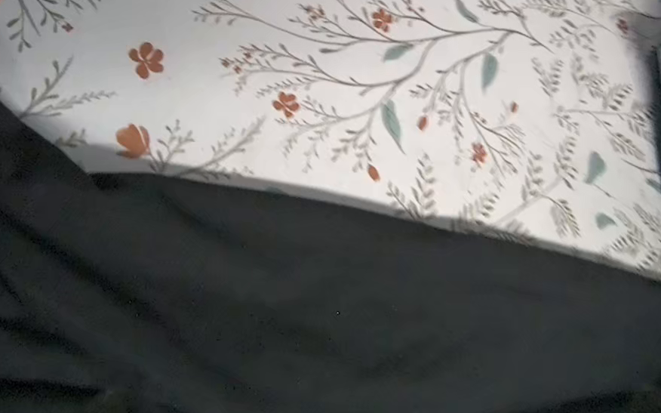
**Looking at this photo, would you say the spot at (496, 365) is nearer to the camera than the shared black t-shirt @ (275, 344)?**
Nope.

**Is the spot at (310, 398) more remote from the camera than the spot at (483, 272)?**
Nope.

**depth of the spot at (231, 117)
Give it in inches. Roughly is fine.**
Approx. 11 inches.

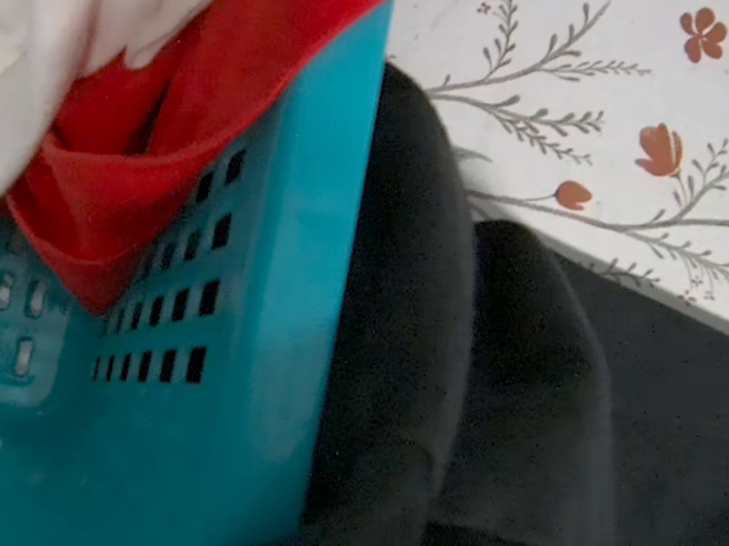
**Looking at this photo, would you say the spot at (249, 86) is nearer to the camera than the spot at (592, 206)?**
Yep.

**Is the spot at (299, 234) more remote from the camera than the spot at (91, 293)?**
Nope.

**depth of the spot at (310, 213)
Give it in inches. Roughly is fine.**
Approx. 4 inches.

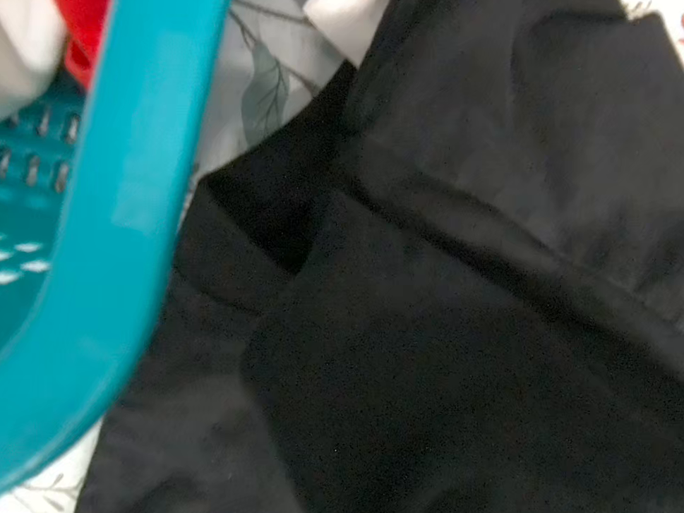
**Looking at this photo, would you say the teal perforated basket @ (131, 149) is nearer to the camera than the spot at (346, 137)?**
Yep.

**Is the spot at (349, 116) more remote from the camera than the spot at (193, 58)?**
Yep.

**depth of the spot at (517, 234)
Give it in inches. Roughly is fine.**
Approx. 6 inches.

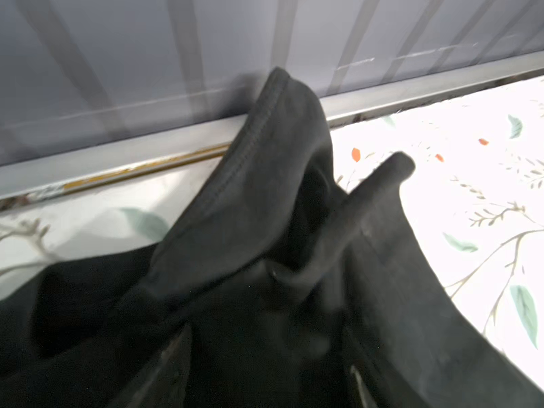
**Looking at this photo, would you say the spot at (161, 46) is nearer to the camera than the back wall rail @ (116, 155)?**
Yep.

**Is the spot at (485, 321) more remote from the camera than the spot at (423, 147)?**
Nope.

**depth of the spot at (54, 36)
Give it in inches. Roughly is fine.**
Approx. 4 inches.

